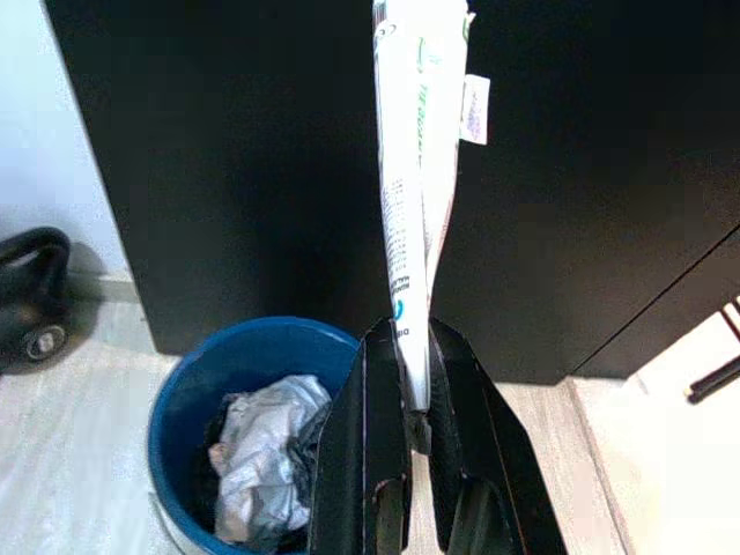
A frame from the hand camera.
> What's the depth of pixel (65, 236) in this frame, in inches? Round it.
About 29 in.
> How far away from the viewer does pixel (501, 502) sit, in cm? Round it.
The camera is 6 cm from pixel (501, 502).
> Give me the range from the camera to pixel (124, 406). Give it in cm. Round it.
About 78 cm from the camera.
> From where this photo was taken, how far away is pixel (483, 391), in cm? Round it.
Its depth is about 8 cm.
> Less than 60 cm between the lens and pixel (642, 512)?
no
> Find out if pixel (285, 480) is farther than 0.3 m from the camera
yes
